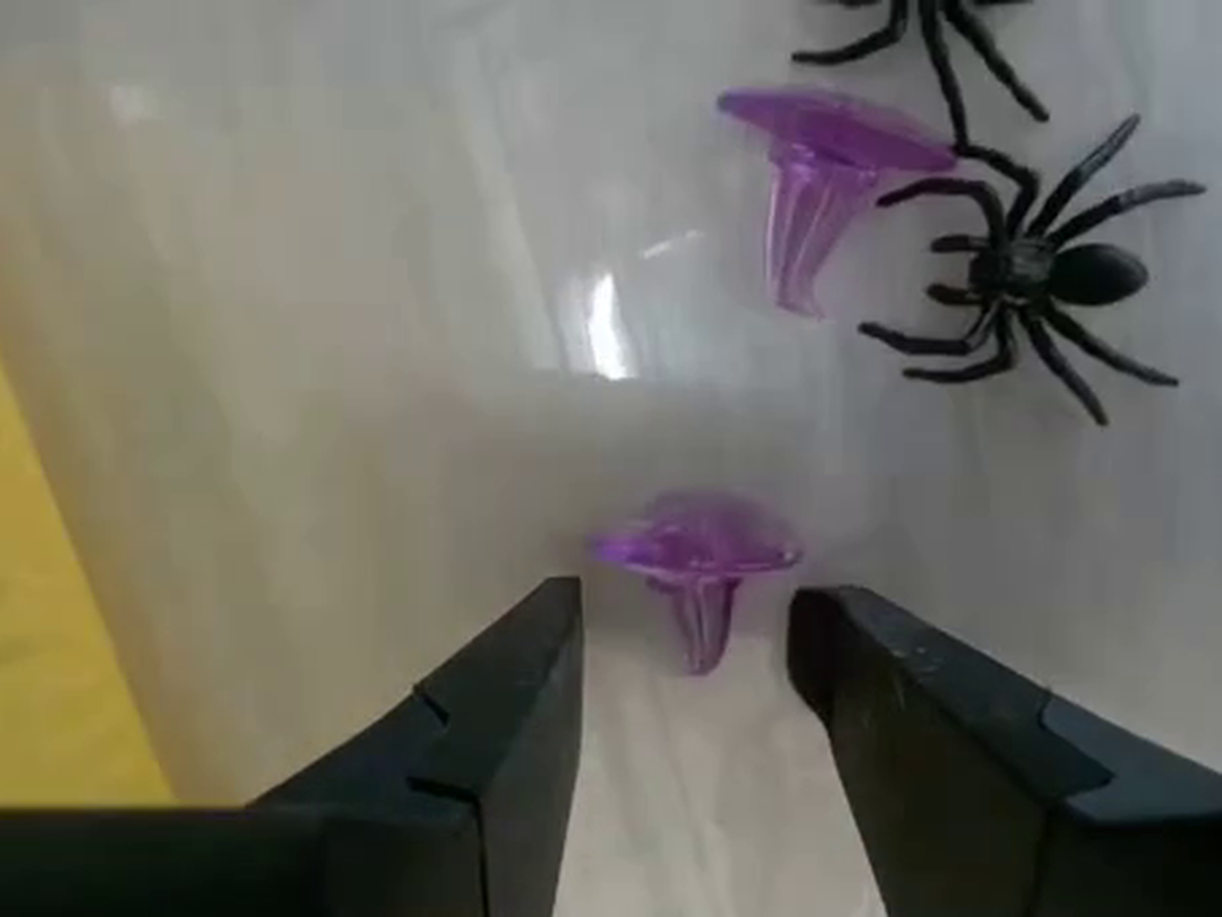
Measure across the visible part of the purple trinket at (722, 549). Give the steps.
Physical span ≈ 1.6 cm
Opposite edges: (667, 594), (768, 513)
Span in pixels = √((768 - 667)² + (594 - 513)²) = 129 px
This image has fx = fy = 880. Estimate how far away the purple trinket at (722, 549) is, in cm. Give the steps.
Distance from the camera = focal length · physical span / span in pixels = 880 · 1.6 / 129 = 10.9 cm
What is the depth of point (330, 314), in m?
0.108
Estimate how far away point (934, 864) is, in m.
0.078
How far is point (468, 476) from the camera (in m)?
0.109
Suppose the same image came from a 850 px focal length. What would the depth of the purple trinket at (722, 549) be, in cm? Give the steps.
Distance from the camera = focal length · physical span / span in pixels = 850 · 1.6 / 129 = 10.5 cm
